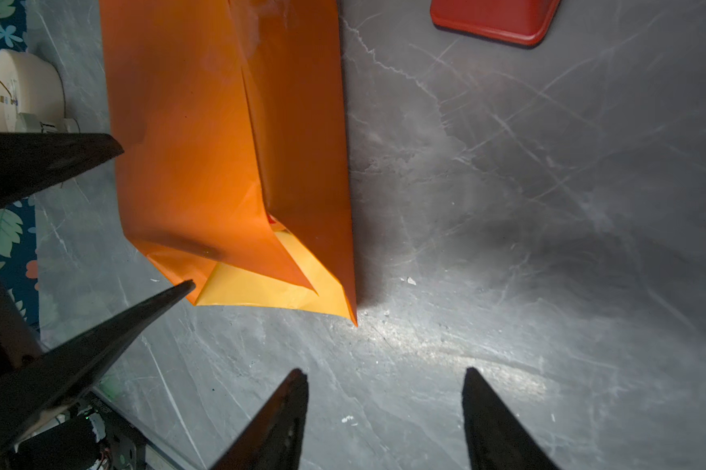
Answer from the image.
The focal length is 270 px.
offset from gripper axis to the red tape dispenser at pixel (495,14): 0.057 metres right, 0.117 metres up
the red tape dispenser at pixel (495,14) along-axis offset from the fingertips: 0.101 metres
